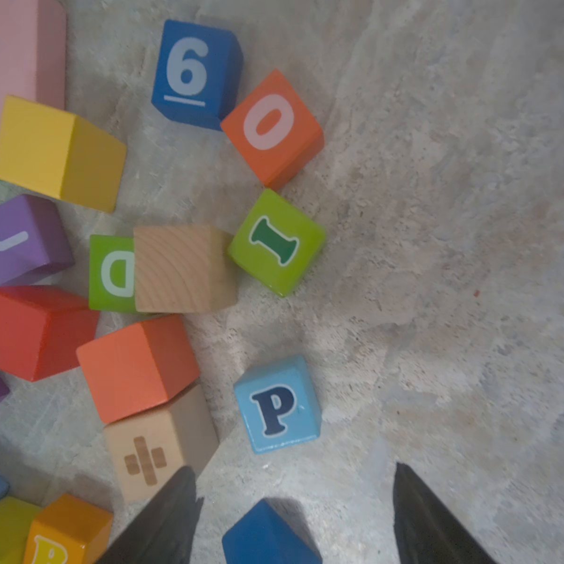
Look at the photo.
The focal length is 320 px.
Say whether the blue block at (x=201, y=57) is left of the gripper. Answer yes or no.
Yes.
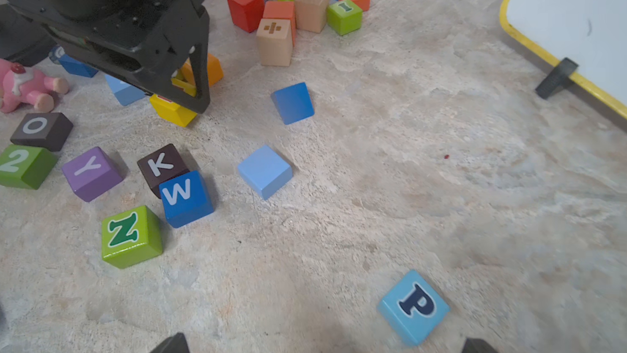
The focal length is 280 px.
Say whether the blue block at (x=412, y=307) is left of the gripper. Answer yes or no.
No.
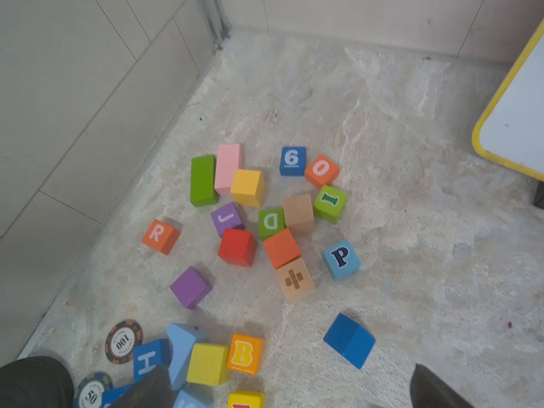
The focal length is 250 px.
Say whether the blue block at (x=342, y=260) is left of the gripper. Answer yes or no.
No.
